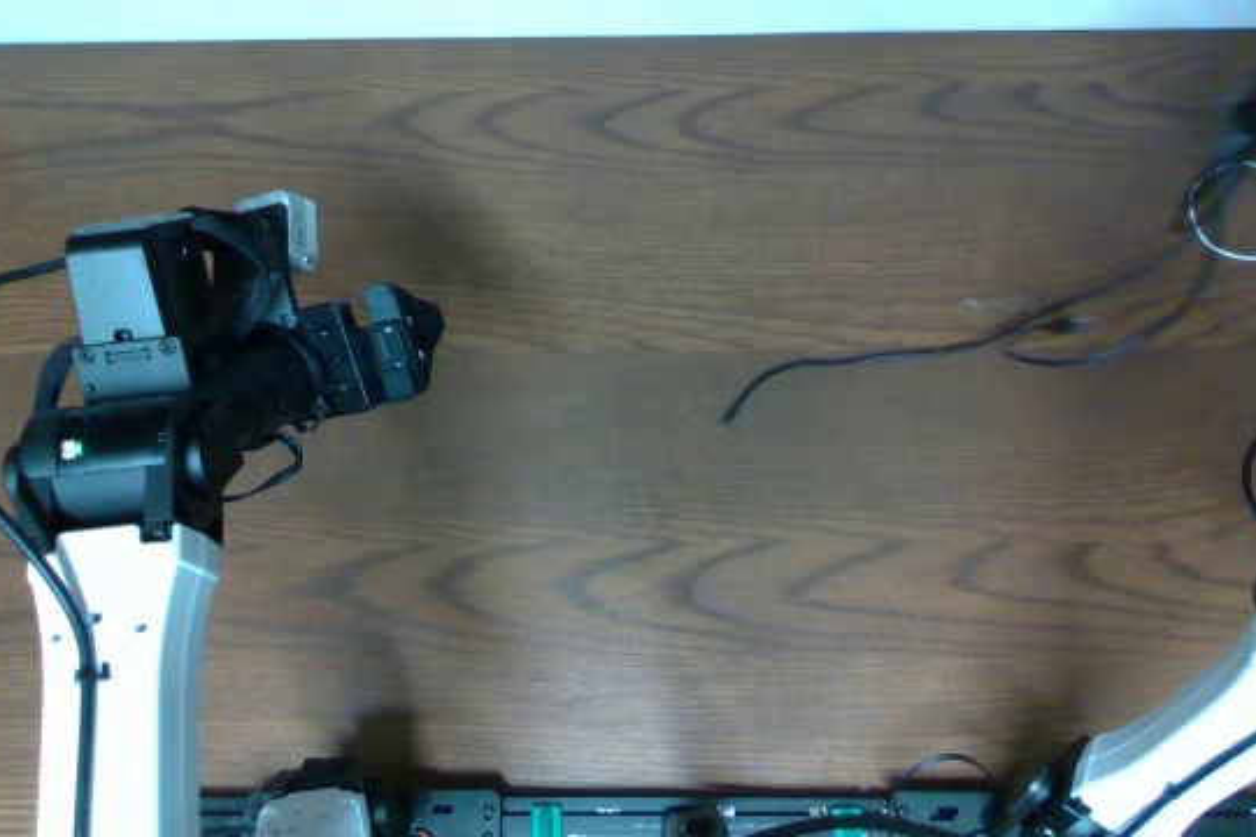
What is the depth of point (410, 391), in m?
0.61
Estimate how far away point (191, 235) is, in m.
0.51
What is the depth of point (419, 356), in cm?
63.8
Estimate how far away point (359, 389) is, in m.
0.60
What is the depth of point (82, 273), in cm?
47.8
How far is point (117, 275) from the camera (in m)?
0.48
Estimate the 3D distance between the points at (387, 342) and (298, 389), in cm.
5.6
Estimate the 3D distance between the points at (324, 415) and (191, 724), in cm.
20.9
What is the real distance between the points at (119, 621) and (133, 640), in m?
0.009
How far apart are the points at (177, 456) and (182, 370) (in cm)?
6.1
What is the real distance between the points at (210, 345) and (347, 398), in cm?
7.9
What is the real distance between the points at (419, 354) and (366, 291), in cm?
5.4
